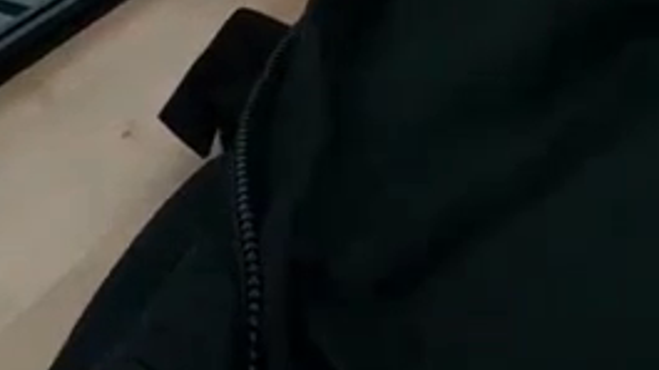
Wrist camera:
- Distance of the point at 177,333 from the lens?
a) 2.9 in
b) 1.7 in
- a) 2.9 in
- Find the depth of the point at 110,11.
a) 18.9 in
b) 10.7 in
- a) 18.9 in
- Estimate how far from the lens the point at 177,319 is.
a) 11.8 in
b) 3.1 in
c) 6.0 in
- b) 3.1 in
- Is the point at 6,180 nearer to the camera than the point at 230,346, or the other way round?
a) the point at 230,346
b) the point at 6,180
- a) the point at 230,346
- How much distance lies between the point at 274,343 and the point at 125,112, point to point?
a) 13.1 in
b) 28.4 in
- a) 13.1 in
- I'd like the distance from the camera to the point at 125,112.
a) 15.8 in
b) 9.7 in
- a) 15.8 in
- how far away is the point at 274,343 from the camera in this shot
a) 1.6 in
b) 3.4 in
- b) 3.4 in
